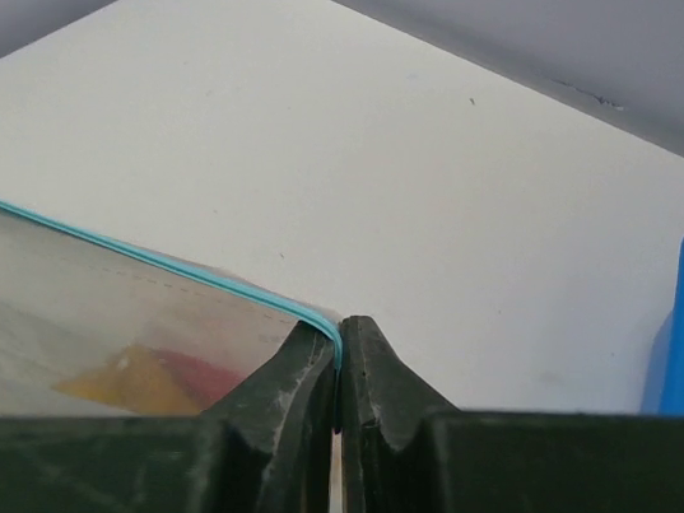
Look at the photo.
whether the point at (636,462) is farther from the viewer than the point at (101,32)
Write 1 for yes and 0 for no.
0
whether the point at (9,120) is farther from the viewer than the point at (384,400)
Write 1 for yes and 0 for no.
1
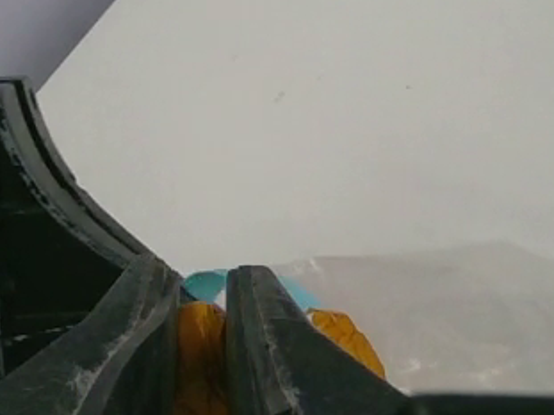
whether the point at (515,362) is farther from the viewer than the point at (266,205)
Write 1 for yes and 0 for no.
0
whether the point at (175,72) is farther from the viewer than the point at (407,159)
Write 1 for yes and 0 for no.
1
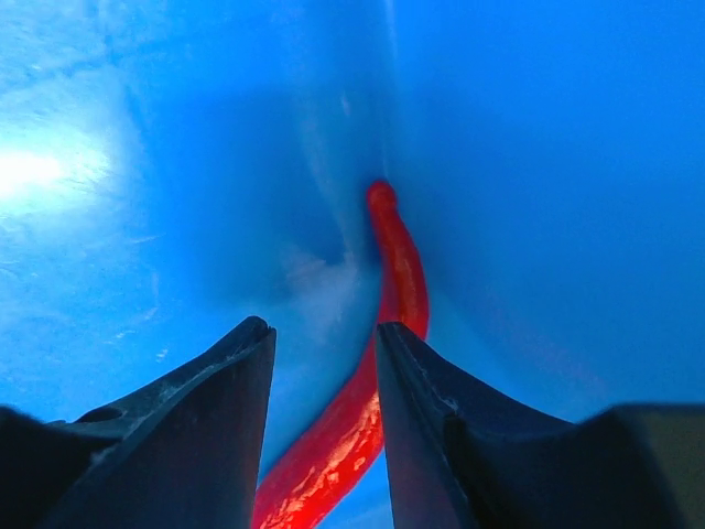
whether the point at (437,395) is farther from the viewer than the point at (183,330)
Write 1 for yes and 0 for no.
0
whether the point at (175,25) is farther from the viewer than the point at (227,189)
Write 1 for yes and 0 for no.
0
